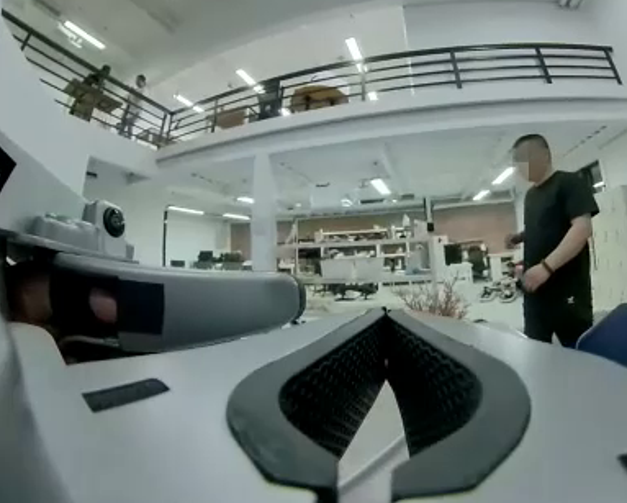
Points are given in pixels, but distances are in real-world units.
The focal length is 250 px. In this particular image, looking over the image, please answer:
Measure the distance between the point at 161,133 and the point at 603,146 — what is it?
7850mm

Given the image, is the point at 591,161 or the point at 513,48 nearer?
the point at 513,48

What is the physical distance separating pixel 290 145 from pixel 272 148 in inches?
10.66

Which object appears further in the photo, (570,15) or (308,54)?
(308,54)

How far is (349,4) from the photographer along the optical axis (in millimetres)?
2644

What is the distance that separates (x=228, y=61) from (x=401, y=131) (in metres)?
5.165

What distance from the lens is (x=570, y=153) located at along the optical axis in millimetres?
2735

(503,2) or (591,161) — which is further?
(591,161)

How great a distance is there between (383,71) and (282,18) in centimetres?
217.1

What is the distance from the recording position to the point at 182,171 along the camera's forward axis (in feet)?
13.568

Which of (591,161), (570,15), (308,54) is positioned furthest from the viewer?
(308,54)

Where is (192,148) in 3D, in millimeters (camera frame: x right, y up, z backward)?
(-1973, 1501, -3685)

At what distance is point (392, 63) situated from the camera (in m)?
2.700

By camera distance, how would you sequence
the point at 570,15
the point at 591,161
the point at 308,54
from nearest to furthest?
the point at 570,15 < the point at 591,161 < the point at 308,54

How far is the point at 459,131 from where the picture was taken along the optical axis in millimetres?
2240

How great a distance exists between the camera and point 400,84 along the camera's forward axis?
8.593 ft

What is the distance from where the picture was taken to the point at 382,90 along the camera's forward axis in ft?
8.671

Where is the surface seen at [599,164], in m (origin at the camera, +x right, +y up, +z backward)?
(4.552, 1.156, -2.109)

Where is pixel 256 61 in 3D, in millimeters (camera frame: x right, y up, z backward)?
(-1645, 4349, -4956)

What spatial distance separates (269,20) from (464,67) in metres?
3.373

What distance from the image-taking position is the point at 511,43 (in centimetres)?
176.8

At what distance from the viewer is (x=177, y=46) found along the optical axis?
4003 millimetres

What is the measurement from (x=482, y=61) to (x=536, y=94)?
3.039 feet
